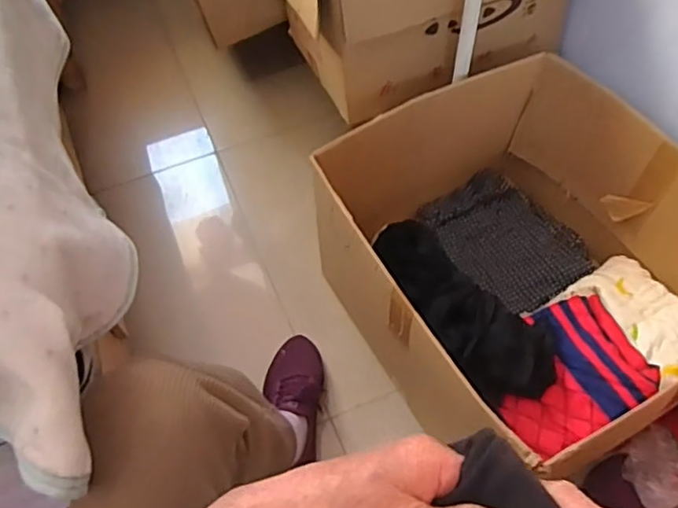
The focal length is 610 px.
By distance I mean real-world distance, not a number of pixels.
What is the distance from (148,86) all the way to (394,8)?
65.4cm

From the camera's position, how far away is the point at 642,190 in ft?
2.826

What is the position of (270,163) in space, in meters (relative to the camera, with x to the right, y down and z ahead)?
(-0.159, -0.208, 1.407)

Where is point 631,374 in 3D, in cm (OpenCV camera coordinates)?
(37.7, 15.6, 78.8)

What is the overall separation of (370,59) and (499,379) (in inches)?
18.77

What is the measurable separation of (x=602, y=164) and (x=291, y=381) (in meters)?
0.555

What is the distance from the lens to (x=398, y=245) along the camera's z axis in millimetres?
860

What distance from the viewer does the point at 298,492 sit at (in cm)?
29.1

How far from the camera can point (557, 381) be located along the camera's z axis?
81.6 centimetres

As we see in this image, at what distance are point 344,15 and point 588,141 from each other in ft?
1.331

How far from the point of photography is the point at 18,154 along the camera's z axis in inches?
17.21

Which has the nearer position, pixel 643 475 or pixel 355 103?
pixel 643 475

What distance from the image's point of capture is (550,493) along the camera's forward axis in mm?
314

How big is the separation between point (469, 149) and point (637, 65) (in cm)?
26.8

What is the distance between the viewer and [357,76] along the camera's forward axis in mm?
885

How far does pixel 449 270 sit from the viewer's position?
2.817 ft

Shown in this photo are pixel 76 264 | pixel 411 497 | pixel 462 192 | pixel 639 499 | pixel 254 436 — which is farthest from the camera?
pixel 462 192

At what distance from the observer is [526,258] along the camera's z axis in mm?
992

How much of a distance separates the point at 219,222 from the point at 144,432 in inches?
94.68

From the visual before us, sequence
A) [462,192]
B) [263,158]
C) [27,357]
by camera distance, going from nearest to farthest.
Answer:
[27,357] < [462,192] < [263,158]

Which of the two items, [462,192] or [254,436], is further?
[462,192]

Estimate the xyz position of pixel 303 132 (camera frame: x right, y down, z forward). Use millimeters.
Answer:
(-78, -272, 1367)

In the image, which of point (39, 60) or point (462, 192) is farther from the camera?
point (462, 192)
